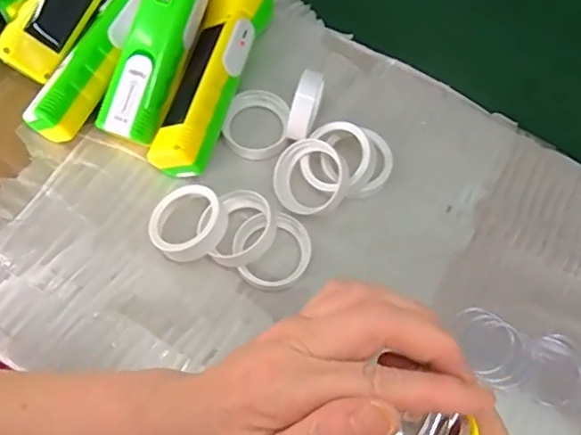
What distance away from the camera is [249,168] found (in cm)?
41.9

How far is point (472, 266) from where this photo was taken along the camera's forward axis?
1.305 feet

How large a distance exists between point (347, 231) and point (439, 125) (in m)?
0.111

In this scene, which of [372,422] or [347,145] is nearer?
[372,422]

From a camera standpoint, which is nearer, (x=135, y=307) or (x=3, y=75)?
(x=135, y=307)

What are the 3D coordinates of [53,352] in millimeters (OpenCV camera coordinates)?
(-150, 86, 361)

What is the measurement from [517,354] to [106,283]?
10.87 inches

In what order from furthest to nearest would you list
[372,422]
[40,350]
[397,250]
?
[397,250] → [40,350] → [372,422]

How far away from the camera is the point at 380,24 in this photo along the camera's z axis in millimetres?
645

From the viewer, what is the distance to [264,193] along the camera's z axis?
419mm

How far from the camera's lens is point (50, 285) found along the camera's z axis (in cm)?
37.5

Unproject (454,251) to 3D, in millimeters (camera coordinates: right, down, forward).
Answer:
(115, 24, 402)

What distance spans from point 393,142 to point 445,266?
0.100 meters

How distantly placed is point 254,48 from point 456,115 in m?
0.165

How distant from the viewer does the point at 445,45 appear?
0.638m

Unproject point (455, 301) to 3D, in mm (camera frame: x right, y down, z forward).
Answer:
(113, 58, 390)

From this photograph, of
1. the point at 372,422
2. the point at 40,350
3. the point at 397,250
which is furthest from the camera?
the point at 397,250

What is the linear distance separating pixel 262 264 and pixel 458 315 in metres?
0.138

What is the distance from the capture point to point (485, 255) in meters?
0.399

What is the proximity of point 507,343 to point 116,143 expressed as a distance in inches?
12.31

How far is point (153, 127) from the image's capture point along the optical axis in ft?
1.315

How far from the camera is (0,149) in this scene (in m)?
0.415
